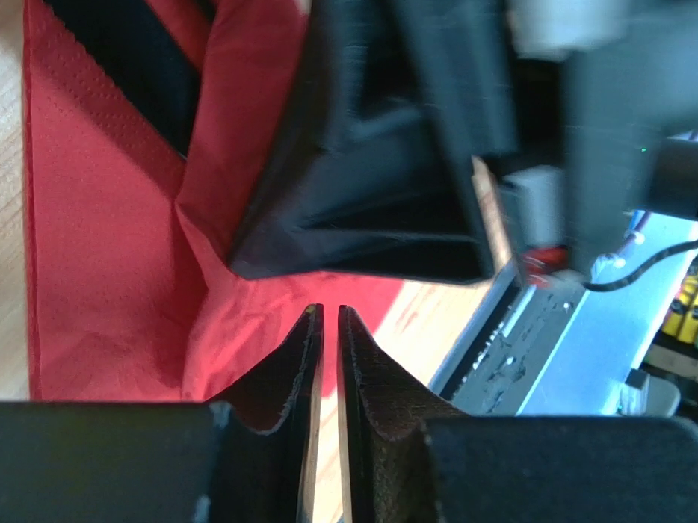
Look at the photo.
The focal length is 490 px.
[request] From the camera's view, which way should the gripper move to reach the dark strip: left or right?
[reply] Left.
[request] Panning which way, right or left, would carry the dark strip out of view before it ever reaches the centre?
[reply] Right.
